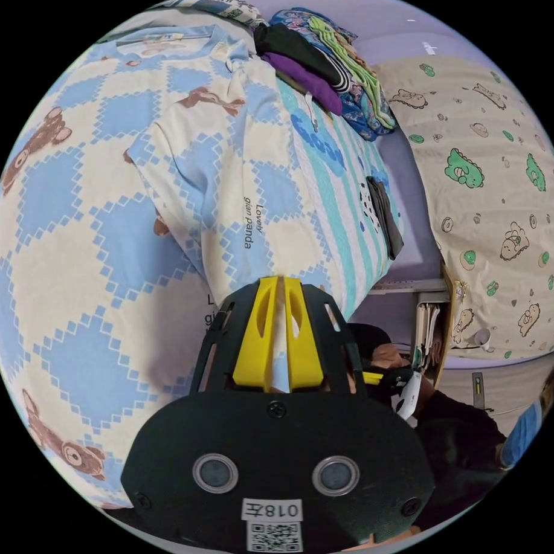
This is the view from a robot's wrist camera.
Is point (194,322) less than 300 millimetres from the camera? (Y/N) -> Y
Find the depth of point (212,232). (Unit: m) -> 0.139 metres, roughly.
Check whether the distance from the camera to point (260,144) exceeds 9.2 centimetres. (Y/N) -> Y
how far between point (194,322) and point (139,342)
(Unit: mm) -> Somewhere around 51 millimetres.
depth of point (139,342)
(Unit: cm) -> Roughly 10.2 centimetres.
